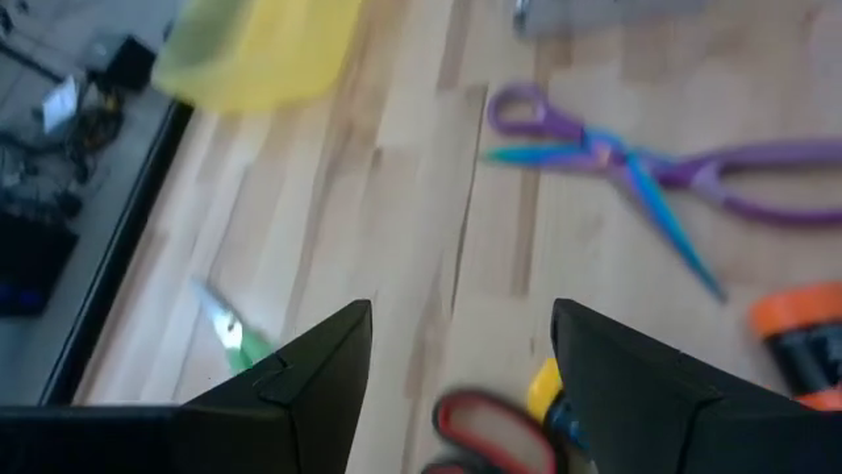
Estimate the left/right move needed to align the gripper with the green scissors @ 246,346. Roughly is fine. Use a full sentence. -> In the left-right direction, the green scissors @ 246,346 is displaced from the claw by 5 inches to the left.
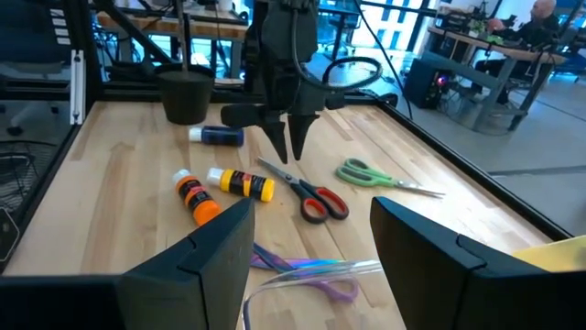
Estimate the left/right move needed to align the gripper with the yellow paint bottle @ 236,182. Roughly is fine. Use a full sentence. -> In the left-right direction, the yellow paint bottle @ 236,182 is displaced from the claw by 4 inches to the left.
